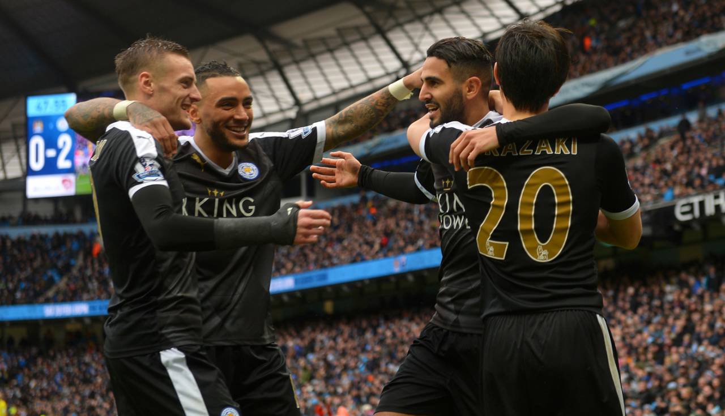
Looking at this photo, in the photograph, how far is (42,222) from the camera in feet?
154

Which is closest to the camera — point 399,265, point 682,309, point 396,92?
point 396,92

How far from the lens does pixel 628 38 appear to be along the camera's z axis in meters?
31.8

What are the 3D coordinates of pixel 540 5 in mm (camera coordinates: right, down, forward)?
(8093, -9216, 36625)

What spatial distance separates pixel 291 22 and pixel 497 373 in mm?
35752

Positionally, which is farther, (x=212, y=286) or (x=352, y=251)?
(x=352, y=251)

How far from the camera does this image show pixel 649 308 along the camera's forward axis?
1944cm

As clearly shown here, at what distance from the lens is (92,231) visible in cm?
4681

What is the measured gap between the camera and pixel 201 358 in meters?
3.76

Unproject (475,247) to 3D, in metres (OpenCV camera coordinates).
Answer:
(0.61, 0.21, 4.35)

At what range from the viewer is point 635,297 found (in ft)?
66.7

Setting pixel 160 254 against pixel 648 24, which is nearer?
pixel 160 254

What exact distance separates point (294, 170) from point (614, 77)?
91.0 ft

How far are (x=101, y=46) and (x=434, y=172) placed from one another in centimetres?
3825

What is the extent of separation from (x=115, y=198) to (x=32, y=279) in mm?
41137

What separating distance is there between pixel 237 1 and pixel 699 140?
21.0m

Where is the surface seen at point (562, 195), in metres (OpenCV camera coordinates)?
(0.82, -0.05, 3.30)

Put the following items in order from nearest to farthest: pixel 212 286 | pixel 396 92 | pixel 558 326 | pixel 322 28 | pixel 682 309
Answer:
pixel 558 326 → pixel 212 286 → pixel 396 92 → pixel 682 309 → pixel 322 28

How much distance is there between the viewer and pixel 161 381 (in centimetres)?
362

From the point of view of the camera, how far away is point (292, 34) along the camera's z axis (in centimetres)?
3850

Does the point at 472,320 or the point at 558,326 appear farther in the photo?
the point at 472,320

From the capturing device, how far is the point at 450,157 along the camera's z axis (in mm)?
3482

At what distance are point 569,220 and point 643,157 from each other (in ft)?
79.6
